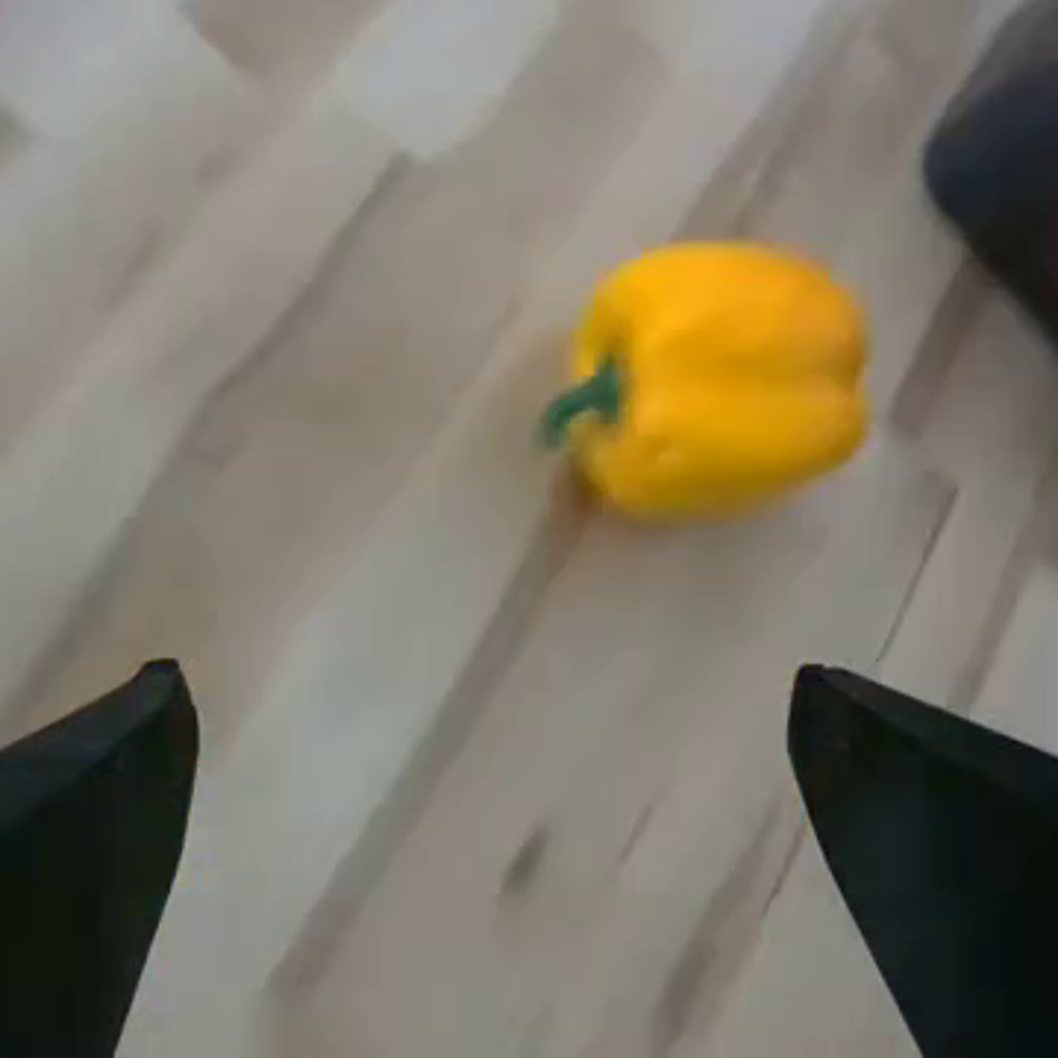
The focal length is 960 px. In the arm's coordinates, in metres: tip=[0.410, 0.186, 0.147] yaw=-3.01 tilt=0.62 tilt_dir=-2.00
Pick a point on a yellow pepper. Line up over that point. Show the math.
Yellow pepper: pixel (709, 412)
Where the gripper would land: (248, 700)
Offset right in the picture ≈ 0.103 m
Offset up in the picture ≈ 0.071 m
Picture right, in the arm's axes = (cos(yaw), sin(yaw)) = (cos(-3.01), sin(-3.01)) = (-0.991, -0.131)
Picture up, in the arm's axes = (-sin(yaw), cos(yaw)) = (0.131, -0.991)
Move = offset right × picture right + offset up × picture up = 0.103 × (-0.991, -0.131) + 0.071 × (0.131, -0.991) = (-0.093, -0.084) m
Target = tip + move = (0.410, 0.186) + (-0.093, -0.084) = (0.317, 0.102) m
Length of the move = √((-0.093)² + (-0.084)²) = 0.125 m
Already lined up (within 0.02 m)? 0.125 ≥ 0.02, so no
